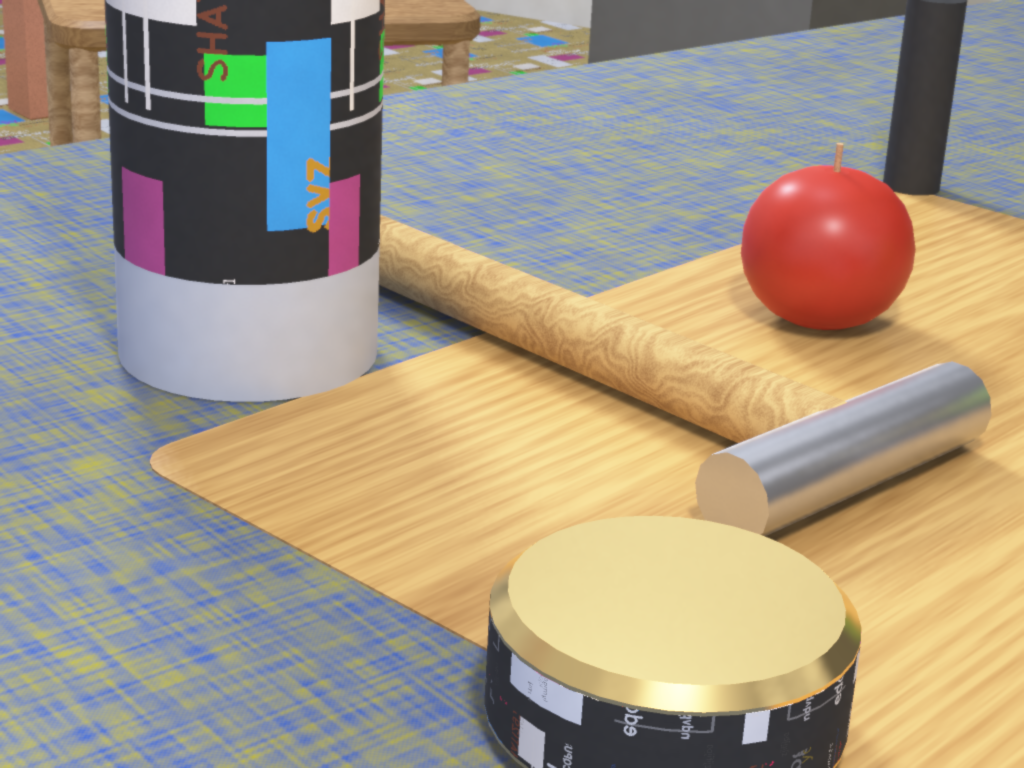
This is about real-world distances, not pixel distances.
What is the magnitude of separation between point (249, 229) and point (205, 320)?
0.112 feet

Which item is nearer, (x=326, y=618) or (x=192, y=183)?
(x=326, y=618)

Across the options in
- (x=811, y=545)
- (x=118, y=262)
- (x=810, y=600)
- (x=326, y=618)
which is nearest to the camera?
(x=810, y=600)

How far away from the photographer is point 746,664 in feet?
1.288

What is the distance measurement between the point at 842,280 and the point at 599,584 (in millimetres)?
256

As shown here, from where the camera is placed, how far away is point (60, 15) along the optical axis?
1.796 metres

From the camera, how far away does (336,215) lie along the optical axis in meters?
0.581

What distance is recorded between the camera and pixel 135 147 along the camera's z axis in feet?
1.873

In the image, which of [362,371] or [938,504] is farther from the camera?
[362,371]

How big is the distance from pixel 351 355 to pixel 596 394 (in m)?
0.082

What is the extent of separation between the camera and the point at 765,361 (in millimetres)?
645

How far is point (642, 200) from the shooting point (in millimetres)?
816

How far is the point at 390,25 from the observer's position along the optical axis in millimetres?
1863

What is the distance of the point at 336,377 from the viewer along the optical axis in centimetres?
60.4

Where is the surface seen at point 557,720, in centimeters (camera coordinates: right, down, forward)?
(1.0, 7.2, 39.4)

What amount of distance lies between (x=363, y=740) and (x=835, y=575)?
151 millimetres

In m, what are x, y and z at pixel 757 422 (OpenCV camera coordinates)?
(0.075, 0.012, 0.559)
